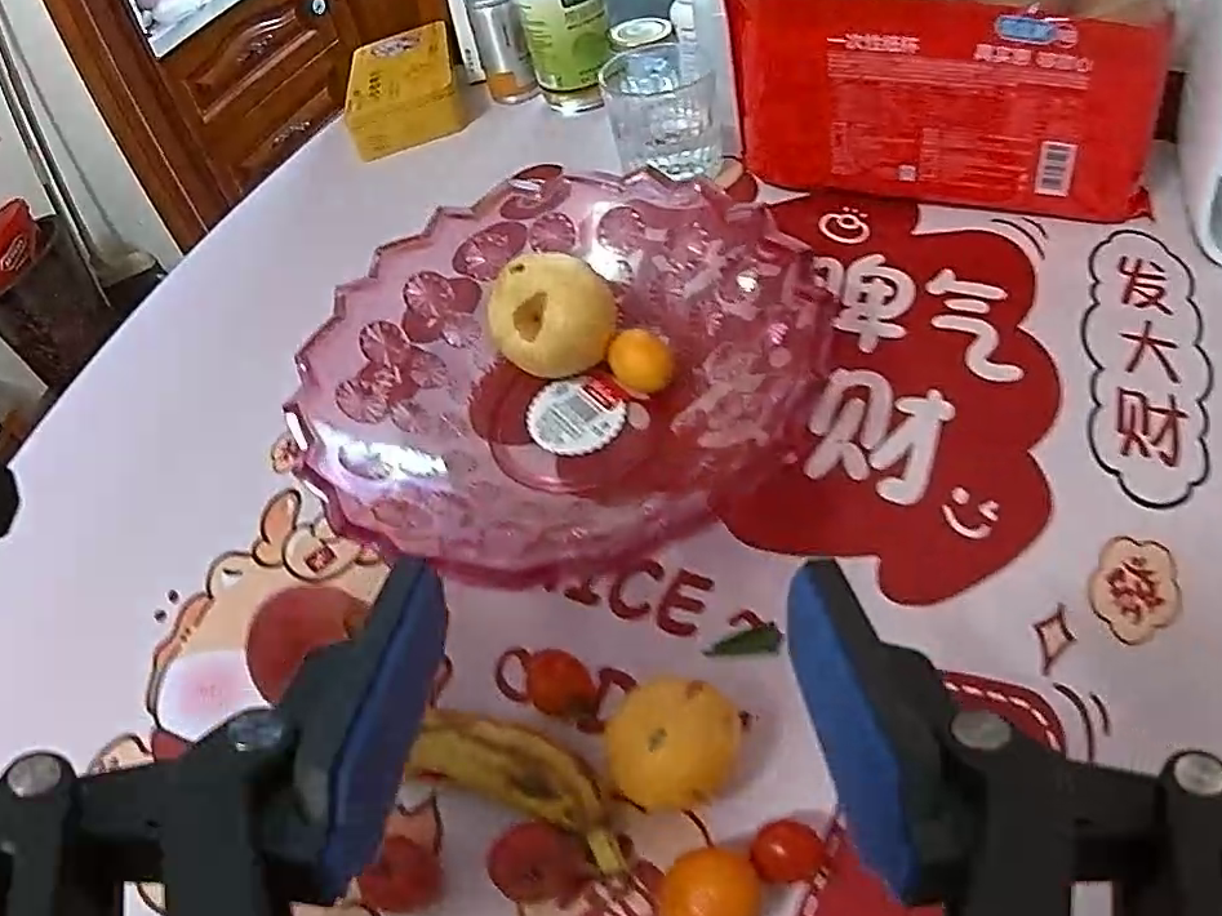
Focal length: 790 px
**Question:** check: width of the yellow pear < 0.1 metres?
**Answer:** Yes.

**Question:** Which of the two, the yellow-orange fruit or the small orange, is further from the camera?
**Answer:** The small orange.

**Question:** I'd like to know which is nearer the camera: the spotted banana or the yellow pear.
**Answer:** The spotted banana.

